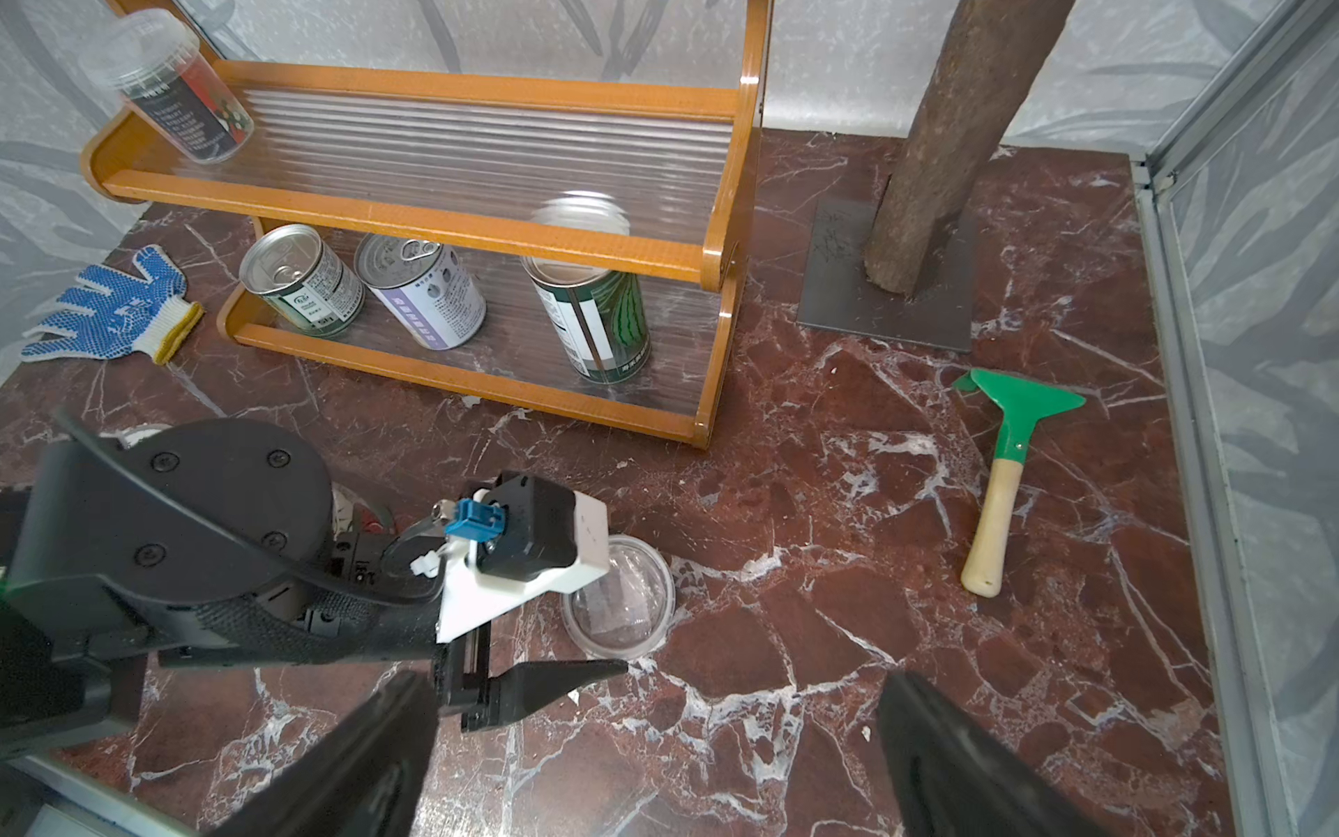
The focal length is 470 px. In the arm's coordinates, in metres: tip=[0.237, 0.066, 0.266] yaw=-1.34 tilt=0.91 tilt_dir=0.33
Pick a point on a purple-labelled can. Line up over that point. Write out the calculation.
Purple-labelled can: at (415, 274)
Going straight down, the gripper lands at: (702, 669)
Error right in the image ≈ -0.214 m
Error up in the image ≈ 0.261 m
Image right, in the arm's axes = (cos(yaw), sin(yaw)) = (cos(-1.34), sin(-1.34)) = (0.229, -0.973)
Image up, in the arm's axes = (-sin(yaw), cos(yaw)) = (0.973, 0.229)
Move = error right × image right + error up × image up = -0.214 × (0.229, -0.973) + 0.261 × (0.973, 0.229) = (0.205, 0.268) m
New position = tip + move = (0.237, 0.066) + (0.205, 0.268) = (0.442, 0.334) m
Length of the move = √(0.205² + 0.268²) = 0.337 m
Lined up to begin with (within 0.02 m)? 0.337 ≥ 0.02, so no
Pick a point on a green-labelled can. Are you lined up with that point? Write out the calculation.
Green-labelled can: at (593, 298)
Going straight down, the gripper lands at: (702, 669)
Error right in the image ≈ -0.060 m
Error up in the image ≈ 0.206 m
Image right, in the arm's axes = (cos(yaw), sin(yaw)) = (cos(-1.34), sin(-1.34)) = (0.229, -0.973)
Image up, in the arm's axes = (-sin(yaw), cos(yaw)) = (0.973, 0.229)
Move = error right × image right + error up × image up = -0.060 × (0.229, -0.973) + 0.206 × (0.973, 0.229) = (0.187, 0.106) m
New position = tip + move = (0.237, 0.066) + (0.187, 0.106) = (0.424, 0.172) m
Length of the move = √(0.187² + 0.106²) = 0.215 m
Lined up (within 0.02 m)? 0.215 ≥ 0.02, so no
